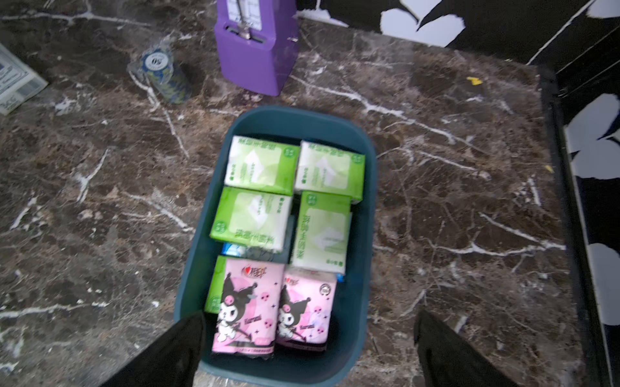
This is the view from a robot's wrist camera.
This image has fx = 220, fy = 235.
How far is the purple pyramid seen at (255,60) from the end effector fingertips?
29.3 cm
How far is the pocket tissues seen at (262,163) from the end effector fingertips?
16.3 cm
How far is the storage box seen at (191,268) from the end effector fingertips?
14.6 cm
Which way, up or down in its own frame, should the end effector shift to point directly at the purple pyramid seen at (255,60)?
up
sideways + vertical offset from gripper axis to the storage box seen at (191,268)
10.5 cm to the left, then 5.2 cm down
